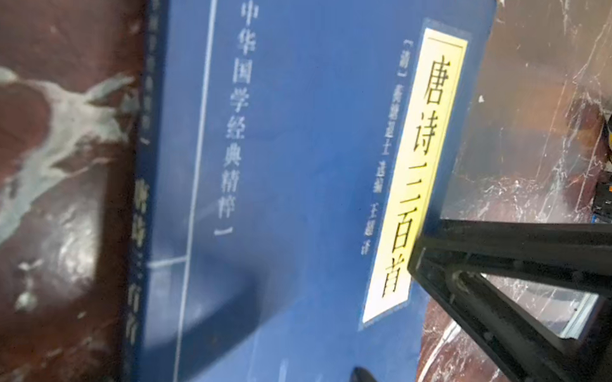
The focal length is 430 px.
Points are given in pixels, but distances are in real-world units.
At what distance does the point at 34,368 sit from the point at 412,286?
0.443 feet

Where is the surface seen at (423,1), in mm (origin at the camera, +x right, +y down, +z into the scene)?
(32, -51, 123)

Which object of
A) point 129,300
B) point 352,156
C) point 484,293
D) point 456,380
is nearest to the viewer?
point 129,300

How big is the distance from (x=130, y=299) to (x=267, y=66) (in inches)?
2.07

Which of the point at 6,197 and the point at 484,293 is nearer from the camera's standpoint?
the point at 6,197

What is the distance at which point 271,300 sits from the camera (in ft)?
0.362

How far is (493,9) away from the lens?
0.526ft

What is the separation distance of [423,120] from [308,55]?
0.205ft

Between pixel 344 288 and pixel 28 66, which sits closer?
pixel 28 66

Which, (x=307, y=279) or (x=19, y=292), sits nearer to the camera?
(x=19, y=292)

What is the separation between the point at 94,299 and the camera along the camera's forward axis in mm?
85

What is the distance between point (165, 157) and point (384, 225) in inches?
3.43

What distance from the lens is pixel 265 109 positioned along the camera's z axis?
0.291ft

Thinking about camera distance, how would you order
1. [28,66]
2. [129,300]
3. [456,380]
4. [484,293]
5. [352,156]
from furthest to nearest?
[456,380] → [484,293] → [352,156] → [129,300] → [28,66]

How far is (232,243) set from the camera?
0.306ft

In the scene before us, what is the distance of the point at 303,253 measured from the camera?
11.4cm

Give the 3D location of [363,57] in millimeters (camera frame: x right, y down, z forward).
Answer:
(14, -32, 110)

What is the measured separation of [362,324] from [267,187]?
0.074 metres

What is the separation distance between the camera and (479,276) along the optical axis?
17.4 cm

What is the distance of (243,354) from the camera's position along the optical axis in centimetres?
10.8

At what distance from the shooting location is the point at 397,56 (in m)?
0.122

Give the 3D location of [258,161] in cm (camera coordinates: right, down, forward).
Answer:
(-1.1, -0.6, 9.2)

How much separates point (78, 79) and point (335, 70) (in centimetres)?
5.8
